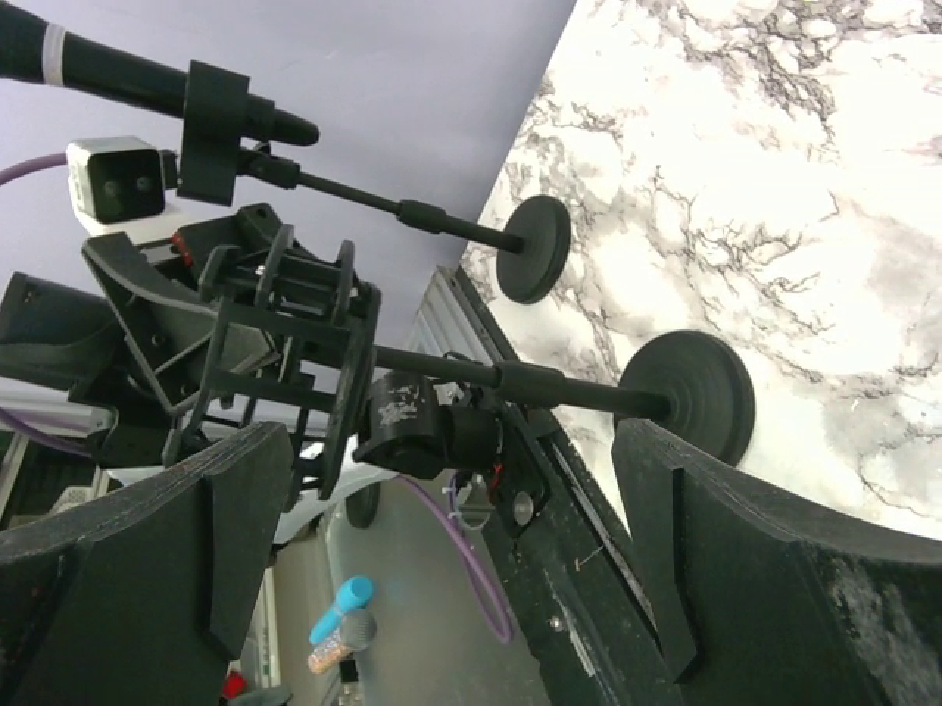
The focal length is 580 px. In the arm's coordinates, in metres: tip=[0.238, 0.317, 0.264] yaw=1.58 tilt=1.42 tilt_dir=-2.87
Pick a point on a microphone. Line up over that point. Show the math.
Microphone: at (40, 52)
Going straight down, the gripper lands at: (918, 500)
Error right in the image ≈ -0.228 m
Error up in the image ≈ 0.274 m
Image right, in the arm's axes = (cos(yaw), sin(yaw)) = (cos(1.58), sin(1.58)) = (-0.009, 1.000)
Image up, in the arm's axes = (-sin(yaw), cos(yaw)) = (-1.000, -0.009)
Move = error right · image right + error up · image up = -0.228 · (-0.009, 1.000) + 0.274 · (-1.000, -0.009) = (-0.272, -0.230) m
Target = tip + move = (0.238, 0.317) + (-0.272, -0.230) = (-0.034, 0.087) m
Length of the move = √((-0.272)² + (-0.230)²) = 0.356 m
Already lined up (within 0.02 m)? 0.356 ≥ 0.02, so no
